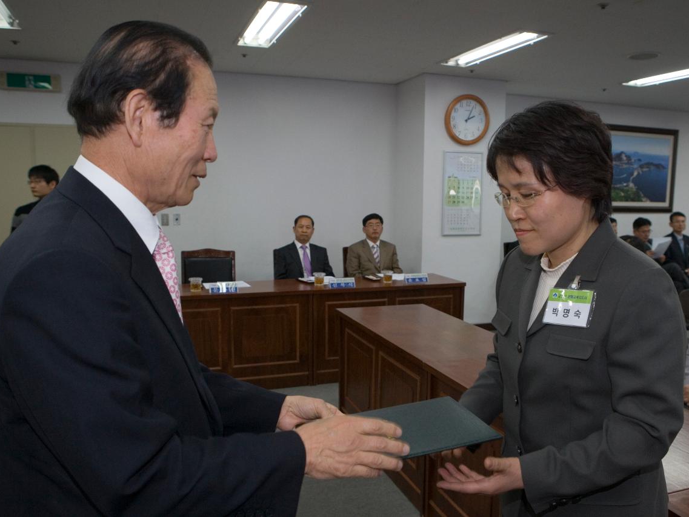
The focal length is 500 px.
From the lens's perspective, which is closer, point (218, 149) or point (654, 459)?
point (654, 459)

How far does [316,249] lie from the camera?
5.51 metres

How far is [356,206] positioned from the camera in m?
6.62

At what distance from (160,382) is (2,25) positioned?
15.7 feet

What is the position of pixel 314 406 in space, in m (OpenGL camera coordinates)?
(-0.07, -0.37, -1.24)

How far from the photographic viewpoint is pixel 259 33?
15.3ft

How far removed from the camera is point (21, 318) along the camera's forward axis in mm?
663

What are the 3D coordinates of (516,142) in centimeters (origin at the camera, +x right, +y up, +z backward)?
(40, 27, -117)

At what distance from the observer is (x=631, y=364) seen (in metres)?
1.02

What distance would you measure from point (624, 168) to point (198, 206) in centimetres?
652

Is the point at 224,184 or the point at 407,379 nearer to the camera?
the point at 407,379

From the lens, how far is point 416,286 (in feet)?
15.4

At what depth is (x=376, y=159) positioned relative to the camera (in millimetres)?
6651

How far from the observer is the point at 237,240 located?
615 centimetres

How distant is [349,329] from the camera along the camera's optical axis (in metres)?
3.49

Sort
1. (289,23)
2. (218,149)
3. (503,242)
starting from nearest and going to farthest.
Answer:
(289,23)
(218,149)
(503,242)

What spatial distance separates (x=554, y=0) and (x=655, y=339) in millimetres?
3522

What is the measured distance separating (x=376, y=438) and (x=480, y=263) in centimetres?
591

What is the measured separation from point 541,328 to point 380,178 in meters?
5.65

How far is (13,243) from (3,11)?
4400 mm

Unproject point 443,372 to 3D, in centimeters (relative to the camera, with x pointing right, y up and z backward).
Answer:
(43, -50, -221)

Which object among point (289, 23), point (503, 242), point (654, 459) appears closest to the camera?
point (654, 459)

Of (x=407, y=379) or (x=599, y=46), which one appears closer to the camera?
(x=407, y=379)
